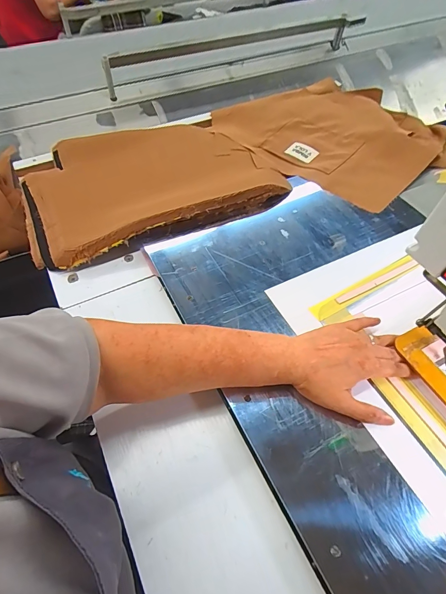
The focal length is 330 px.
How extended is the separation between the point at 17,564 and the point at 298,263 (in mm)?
455

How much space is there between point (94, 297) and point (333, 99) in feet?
2.359

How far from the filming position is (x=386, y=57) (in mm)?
1154

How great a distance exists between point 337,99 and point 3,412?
2.952 feet

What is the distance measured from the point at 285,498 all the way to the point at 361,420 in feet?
0.385

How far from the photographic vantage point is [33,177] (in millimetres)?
588

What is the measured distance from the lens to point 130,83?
35.01 inches

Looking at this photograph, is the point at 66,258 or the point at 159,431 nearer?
the point at 159,431

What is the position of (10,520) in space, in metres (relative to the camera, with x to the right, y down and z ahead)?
(-0.133, 0.141, 0.195)

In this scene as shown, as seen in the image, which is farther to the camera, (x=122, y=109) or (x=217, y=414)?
(x=122, y=109)

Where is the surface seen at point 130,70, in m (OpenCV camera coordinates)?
(-0.239, -0.582, 0.860)

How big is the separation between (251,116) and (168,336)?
0.613 meters

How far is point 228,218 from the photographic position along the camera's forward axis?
1.909ft

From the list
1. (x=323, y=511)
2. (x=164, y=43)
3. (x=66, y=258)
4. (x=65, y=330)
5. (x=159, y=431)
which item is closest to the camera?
(x=65, y=330)

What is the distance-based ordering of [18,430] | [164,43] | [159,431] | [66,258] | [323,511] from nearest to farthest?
[18,430] < [323,511] < [159,431] < [66,258] < [164,43]

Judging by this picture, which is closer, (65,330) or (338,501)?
(65,330)

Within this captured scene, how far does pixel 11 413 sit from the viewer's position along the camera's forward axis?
0.764ft

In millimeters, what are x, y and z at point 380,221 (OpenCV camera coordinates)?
(264, -126, 576)

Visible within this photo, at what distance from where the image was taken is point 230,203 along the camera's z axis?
1.828ft

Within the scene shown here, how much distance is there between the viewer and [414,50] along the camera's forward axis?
119.6 centimetres

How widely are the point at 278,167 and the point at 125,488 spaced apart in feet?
1.973

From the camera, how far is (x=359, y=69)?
3.770 ft

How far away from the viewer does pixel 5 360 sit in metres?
0.238
